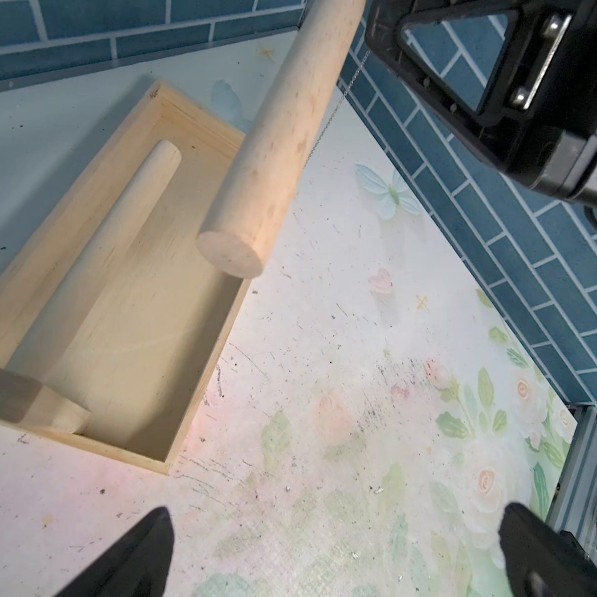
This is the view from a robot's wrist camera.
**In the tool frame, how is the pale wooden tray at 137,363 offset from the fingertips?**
Left by 0.164m, down by 0.067m, forward by 0.169m

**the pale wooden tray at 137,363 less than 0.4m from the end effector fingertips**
Yes

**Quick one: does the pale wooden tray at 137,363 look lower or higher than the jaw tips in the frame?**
Higher

